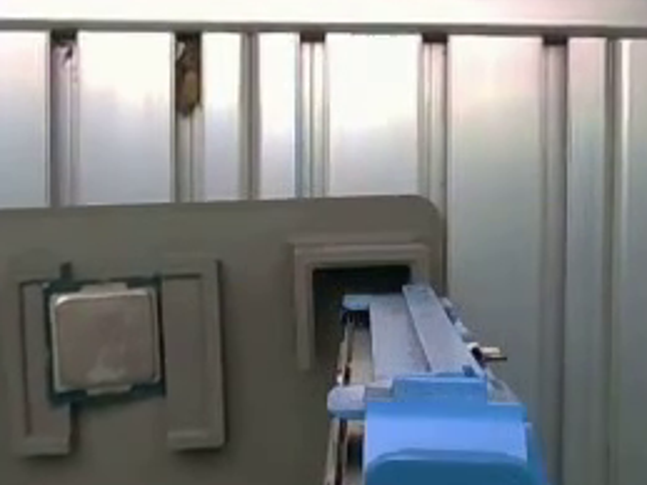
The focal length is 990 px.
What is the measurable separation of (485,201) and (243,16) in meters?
0.100

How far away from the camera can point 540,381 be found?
1.076ft

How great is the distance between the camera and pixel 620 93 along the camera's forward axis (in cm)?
32.4

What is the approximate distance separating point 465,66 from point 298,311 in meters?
0.098

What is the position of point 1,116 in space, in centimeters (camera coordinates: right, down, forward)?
(-10.3, -4.1, 32.1)

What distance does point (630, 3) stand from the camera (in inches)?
12.64

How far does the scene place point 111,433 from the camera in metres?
0.318

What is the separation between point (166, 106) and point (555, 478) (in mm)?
179

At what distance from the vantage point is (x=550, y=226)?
0.326 meters

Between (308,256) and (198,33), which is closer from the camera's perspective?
(308,256)

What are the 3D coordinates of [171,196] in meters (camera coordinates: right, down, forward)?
(-0.049, -0.015, 0.322)

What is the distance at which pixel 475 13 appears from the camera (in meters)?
0.321

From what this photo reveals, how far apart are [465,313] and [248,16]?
12.0 cm

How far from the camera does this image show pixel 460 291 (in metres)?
0.326

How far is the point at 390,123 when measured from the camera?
0.323 metres

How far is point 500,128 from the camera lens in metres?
0.324

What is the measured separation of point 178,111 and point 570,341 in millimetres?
150

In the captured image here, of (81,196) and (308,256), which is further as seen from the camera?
(81,196)

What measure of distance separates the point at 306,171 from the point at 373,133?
2.5 cm

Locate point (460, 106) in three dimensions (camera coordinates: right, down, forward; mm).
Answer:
(45, -45, 323)
